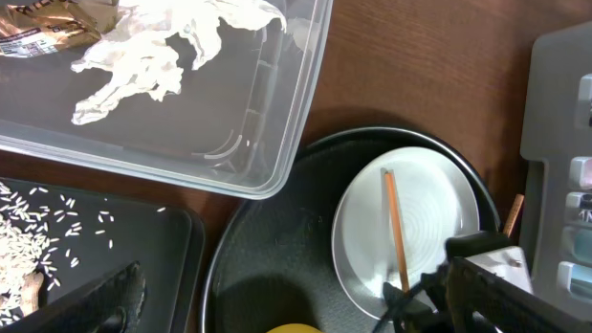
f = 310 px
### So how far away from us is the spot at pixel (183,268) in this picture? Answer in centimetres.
Its depth is about 27.7 cm.

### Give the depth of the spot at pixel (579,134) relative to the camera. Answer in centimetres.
The camera is 35.2 cm from the spot at pixel (579,134).

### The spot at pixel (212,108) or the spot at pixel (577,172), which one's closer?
It looks like the spot at pixel (212,108) is nearer.

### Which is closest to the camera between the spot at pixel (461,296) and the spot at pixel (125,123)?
The spot at pixel (461,296), it seems.

